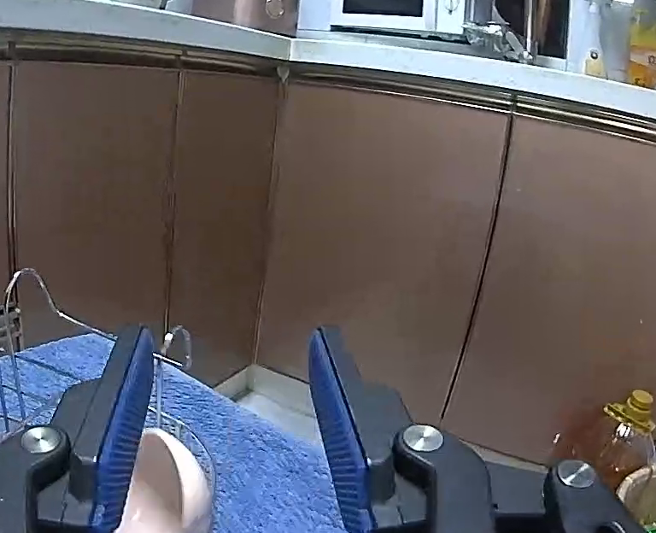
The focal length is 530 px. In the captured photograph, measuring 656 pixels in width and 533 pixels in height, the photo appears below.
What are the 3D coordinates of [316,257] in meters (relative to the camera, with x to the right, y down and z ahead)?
(-0.023, -0.018, 1.073)

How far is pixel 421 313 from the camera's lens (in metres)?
0.999

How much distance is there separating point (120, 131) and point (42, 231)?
179mm

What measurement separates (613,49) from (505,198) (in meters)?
0.676

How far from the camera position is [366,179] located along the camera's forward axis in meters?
0.984

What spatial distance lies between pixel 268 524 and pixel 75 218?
0.497 meters

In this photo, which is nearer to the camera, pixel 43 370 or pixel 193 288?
pixel 43 370

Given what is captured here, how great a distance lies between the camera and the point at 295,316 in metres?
1.134

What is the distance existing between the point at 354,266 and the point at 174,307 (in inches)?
14.14

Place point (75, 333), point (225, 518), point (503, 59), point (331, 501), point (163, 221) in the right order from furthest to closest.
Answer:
point (503, 59) → point (163, 221) → point (75, 333) → point (331, 501) → point (225, 518)

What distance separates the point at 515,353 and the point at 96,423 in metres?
0.946

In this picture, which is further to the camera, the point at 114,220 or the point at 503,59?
the point at 503,59

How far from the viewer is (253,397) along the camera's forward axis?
1.214 m

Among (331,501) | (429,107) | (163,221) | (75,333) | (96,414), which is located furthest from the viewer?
(429,107)

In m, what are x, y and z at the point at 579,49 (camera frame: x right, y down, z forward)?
(0.690, -0.536, 1.191)

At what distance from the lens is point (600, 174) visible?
791mm

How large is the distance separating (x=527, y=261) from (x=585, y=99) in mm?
294

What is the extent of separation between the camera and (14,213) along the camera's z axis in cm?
53.9

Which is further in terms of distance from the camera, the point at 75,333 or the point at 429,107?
the point at 429,107

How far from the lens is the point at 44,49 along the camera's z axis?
0.505m

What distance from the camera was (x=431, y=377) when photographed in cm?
102.2

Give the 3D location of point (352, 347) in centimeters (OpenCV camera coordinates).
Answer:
(5.3, 16.8, 108.8)

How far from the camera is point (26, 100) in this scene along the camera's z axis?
507mm
